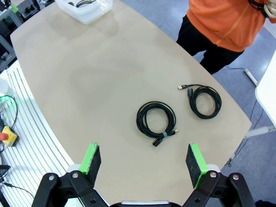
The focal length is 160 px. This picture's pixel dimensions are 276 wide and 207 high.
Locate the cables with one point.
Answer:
[141, 121]

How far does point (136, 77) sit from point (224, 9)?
17.61 inches

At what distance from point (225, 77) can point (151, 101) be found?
148.3 cm

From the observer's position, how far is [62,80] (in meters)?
0.547

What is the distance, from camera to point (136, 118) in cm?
51.7

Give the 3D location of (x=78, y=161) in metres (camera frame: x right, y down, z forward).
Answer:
(-0.197, 0.179, 0.469)

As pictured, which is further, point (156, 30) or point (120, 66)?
point (156, 30)

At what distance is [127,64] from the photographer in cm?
57.3

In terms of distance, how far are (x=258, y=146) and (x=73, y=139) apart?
6.162 ft

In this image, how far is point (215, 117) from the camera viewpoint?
1.732 feet

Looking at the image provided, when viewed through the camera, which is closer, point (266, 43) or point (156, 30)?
point (156, 30)

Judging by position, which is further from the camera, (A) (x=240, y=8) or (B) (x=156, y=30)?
(B) (x=156, y=30)

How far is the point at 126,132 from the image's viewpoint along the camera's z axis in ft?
1.649

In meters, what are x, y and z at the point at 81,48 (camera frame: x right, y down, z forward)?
(-0.235, -0.245, 0.589)

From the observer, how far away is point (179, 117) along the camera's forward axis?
0.524 metres

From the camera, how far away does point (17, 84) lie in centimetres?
69.7

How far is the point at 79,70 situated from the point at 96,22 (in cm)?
26.1

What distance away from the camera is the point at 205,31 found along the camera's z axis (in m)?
0.638
